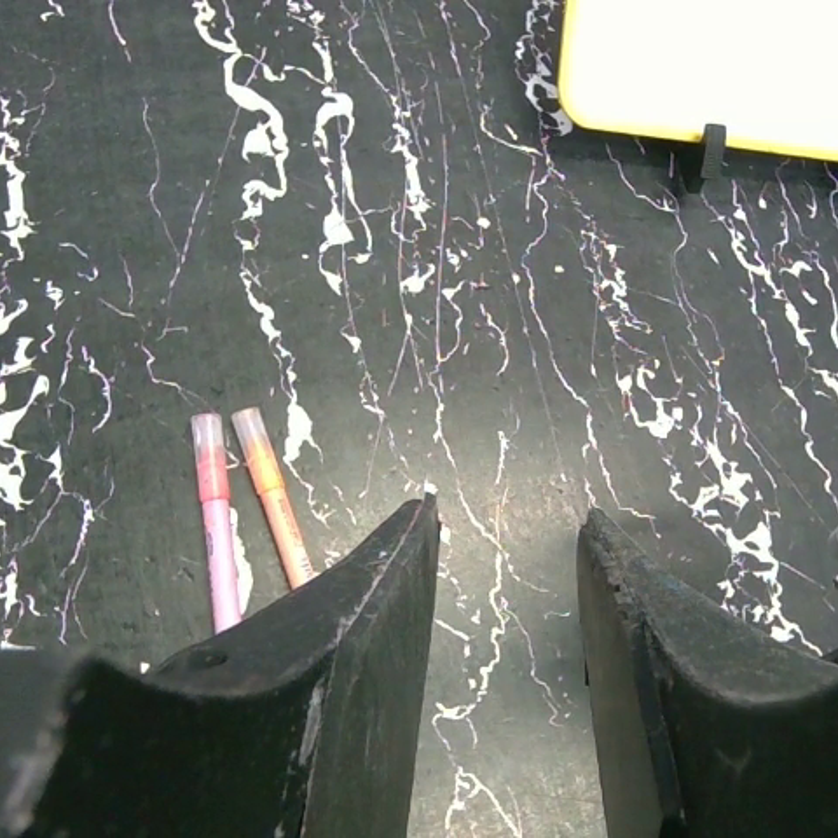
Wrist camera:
Seen from the wrist camera, if the arm fetches the orange pen located at x=262, y=463 and brings it back to the gripper's starting point, is the trip back a move to the left? Answer: no
Which way should the orange pen located at x=262, y=463 be pushed to move it toward the middle of the photo, left or right? Answer: right
Which half of the picture (left or right) would you mask so that the small whiteboard located at x=833, y=79 disappears? Answer: right
